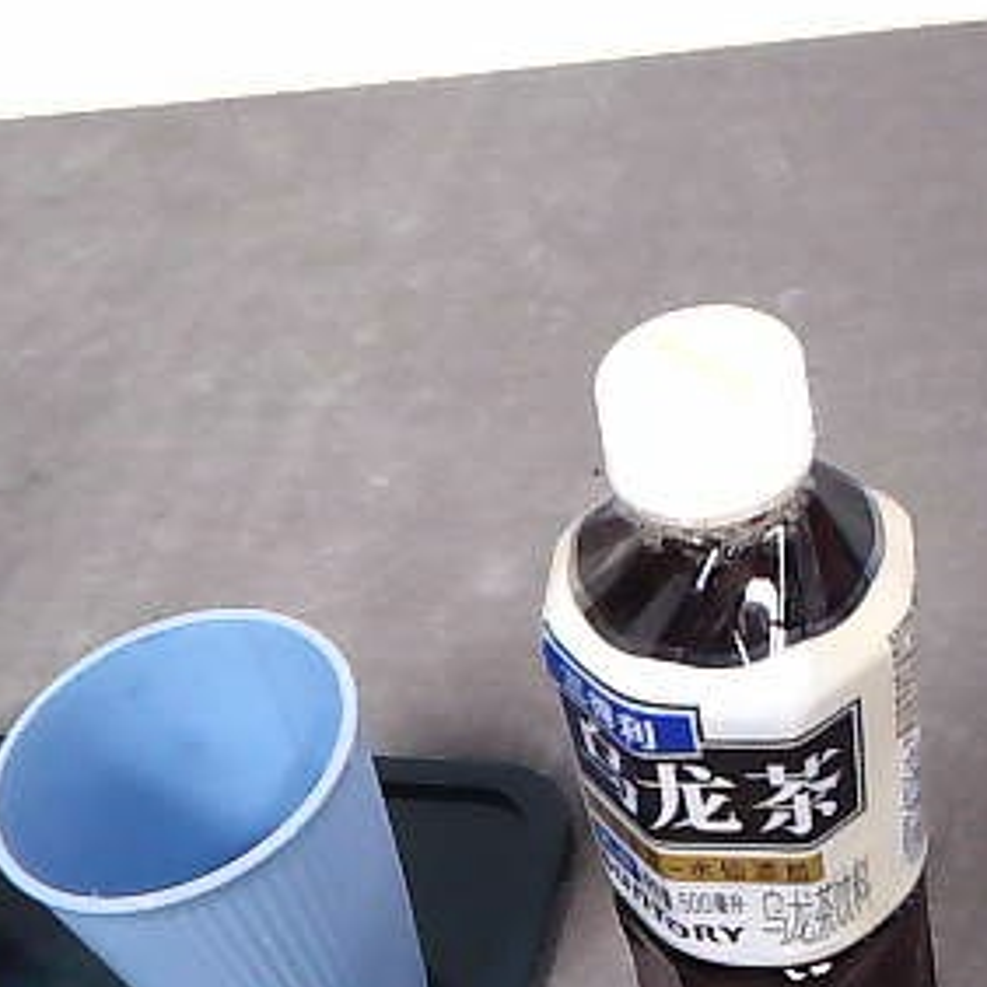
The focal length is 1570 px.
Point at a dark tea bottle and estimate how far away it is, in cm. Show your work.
Location: (743, 764)
Endpoints: (577, 761), (920, 744)
Size in the image = sqrt((920 - 577)**2 + (761 - 744)**2) = 343 px
Actual size ~ 5.6 cm
Depth = focal length * actual size / size in the image = 1570 * 5.6 / 343 = 25.6 cm
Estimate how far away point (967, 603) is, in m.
0.457
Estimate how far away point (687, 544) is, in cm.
23.4
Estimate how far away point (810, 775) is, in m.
0.244
